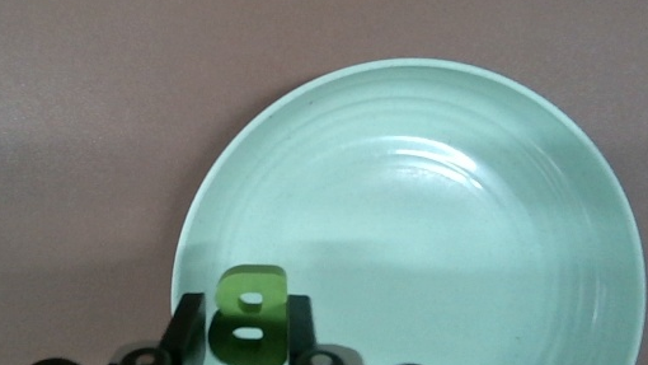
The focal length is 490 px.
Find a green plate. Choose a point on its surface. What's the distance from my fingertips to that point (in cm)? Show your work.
Where the fingertips would meet: at (245, 338), depth ≈ 16.4 cm
Green plate: at (454, 228), depth ≈ 22.4 cm
Forward = object depth − fingertip depth = 22.4 − 16.4 = 6.0 cm
Right of the fingertips ≈ 9.1 cm
Down from the fingertips ≈ -2.7 cm
Distance = √(forward² + right² + down²) = √(6.0² + 9.1² + (-2.7)²) = 11.2 cm
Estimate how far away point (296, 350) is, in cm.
12.7
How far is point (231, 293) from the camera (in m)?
0.145
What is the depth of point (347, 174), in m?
0.221
